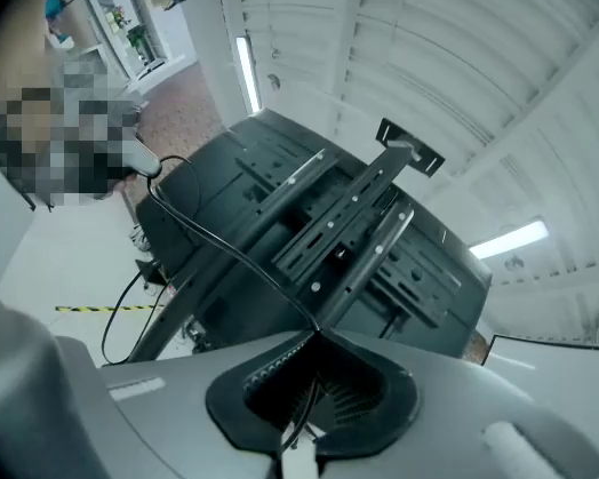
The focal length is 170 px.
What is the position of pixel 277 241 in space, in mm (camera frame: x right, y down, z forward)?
(-54, 5, 417)

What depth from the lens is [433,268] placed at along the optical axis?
324 millimetres

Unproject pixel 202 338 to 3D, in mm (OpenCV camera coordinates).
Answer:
(-224, 223, 336)

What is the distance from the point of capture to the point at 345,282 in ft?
0.916

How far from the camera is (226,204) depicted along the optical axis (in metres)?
0.494

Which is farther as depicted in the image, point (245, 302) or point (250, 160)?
point (250, 160)

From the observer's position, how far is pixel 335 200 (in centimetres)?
38.5

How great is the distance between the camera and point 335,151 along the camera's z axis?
0.581m

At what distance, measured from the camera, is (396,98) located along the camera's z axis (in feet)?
3.785

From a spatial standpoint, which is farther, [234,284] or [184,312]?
[234,284]

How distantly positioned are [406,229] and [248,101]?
3488 mm

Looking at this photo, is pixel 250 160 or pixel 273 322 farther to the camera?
pixel 250 160

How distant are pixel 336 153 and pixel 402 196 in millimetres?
276

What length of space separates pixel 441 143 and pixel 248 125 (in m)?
1.613

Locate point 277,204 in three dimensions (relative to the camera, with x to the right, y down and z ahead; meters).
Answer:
(-0.044, -0.069, 0.335)

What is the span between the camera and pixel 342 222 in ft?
1.182

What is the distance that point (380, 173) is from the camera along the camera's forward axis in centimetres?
40.2

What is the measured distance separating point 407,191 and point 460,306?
6.261 ft

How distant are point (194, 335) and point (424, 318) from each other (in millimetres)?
518

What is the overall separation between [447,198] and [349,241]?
1.758m

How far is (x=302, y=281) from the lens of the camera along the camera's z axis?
325mm
